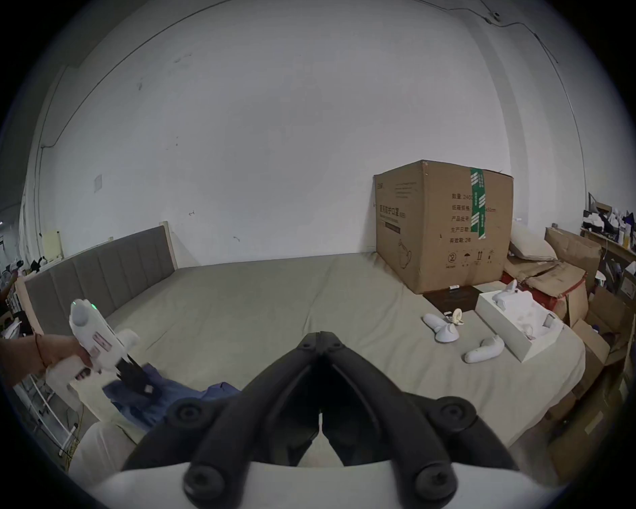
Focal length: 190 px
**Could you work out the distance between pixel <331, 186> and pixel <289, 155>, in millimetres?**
326 mm.

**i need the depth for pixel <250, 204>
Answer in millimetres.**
1148 mm.

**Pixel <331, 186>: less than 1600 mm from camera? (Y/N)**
Y.

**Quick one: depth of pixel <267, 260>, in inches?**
48.4 in.

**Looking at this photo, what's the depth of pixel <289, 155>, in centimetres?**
106.4 cm.

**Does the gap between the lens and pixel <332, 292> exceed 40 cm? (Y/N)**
Y.

